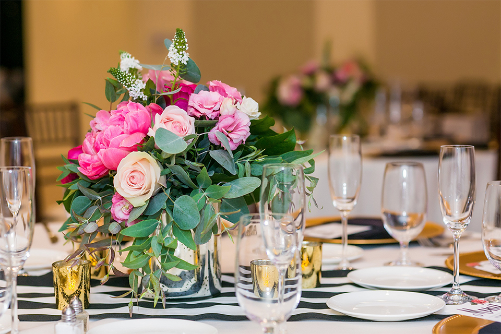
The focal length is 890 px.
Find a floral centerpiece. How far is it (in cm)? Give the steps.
Position in the image: (167, 166)
Edges: (75, 258), (236, 89)
Span in pixels = √((236 − 75)² + (258 − 89)²) = 233 px
Physical span ≈ 34.1 cm
Depth = focal length × physical span ÷ span in pixels = 890 × 34.1 ÷ 233 = 130.3 cm
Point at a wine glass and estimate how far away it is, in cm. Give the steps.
Position in the image: (457, 203)
Edges: (455, 303), (457, 145)
Span in pixels = √((457 − 455)² + (303 − 145)²) = 158 px
Physical span ≈ 23.9 cm
Depth = focal length × physical span ÷ span in pixels = 890 × 23.9 ÷ 158 = 134.6 cm
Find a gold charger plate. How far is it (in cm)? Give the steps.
Position in the image: (424, 233)
Edges: (305, 236), (443, 232)
Span in pixels = √((443 − 305)² + (236 − 232)²) = 138 px
Physical span ≈ 28.1 cm
Depth = focal length × physical span ÷ span in pixels = 890 × 28.1 ÷ 138 = 181.2 cm
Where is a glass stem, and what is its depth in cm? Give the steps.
Position in the image: (456, 265)
Edges: (455, 294), (456, 233)
Span in pixels = √((456 − 455)² + (294 − 233)²) = 61 px
Physical span ≈ 9.1 cm
Depth = focal length × physical span ÷ span in pixels = 890 × 9.1 ÷ 61 = 132.8 cm
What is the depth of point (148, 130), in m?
1.290
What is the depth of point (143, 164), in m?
1.254
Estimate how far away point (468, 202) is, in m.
1.344
